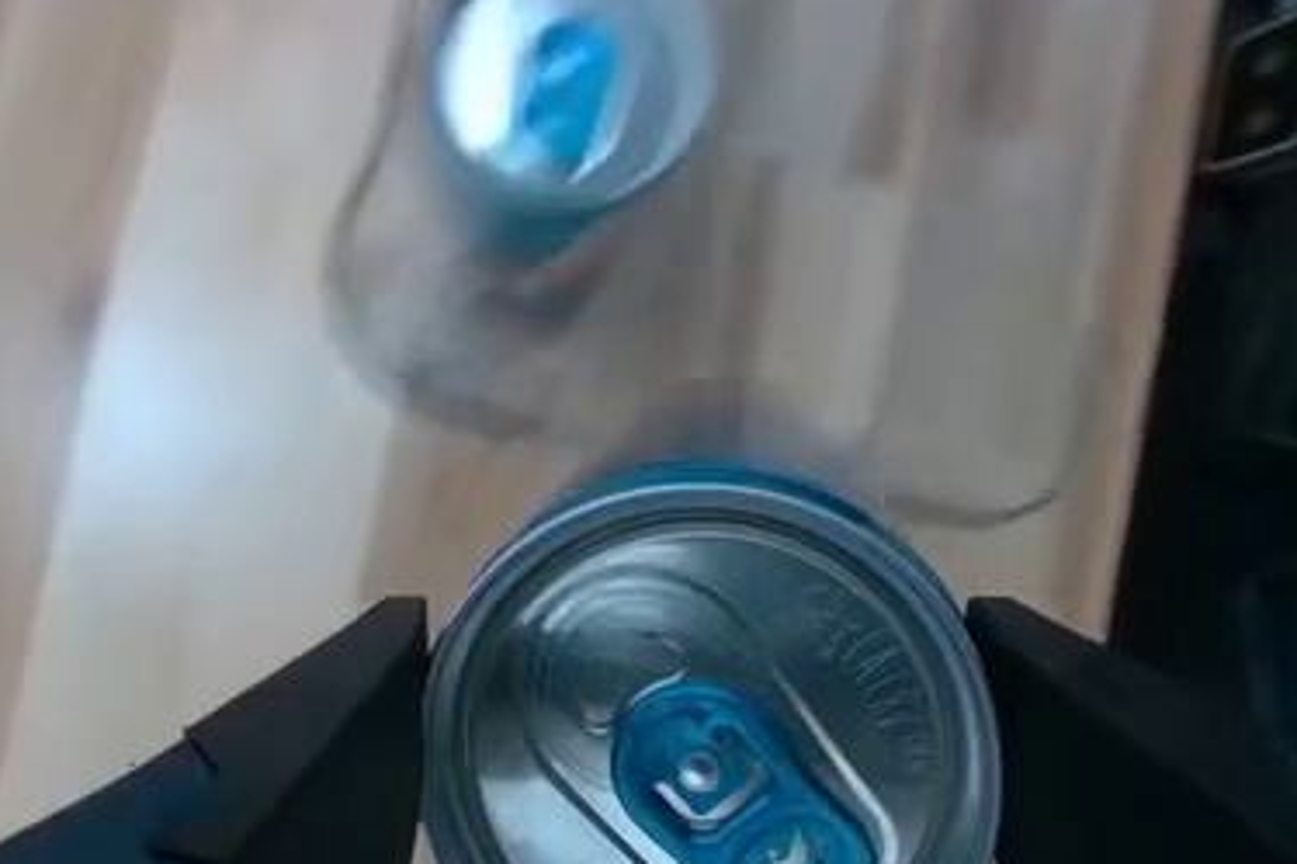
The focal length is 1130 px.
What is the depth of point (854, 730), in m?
0.095
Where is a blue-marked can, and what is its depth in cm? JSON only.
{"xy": [573, 50], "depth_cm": 19.8}
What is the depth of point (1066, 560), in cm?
35.8
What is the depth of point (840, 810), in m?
0.095
